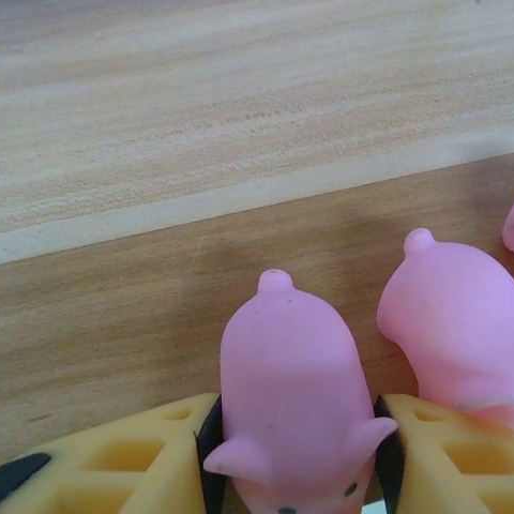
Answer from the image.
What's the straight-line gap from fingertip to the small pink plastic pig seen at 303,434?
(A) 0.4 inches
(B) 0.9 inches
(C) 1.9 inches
B
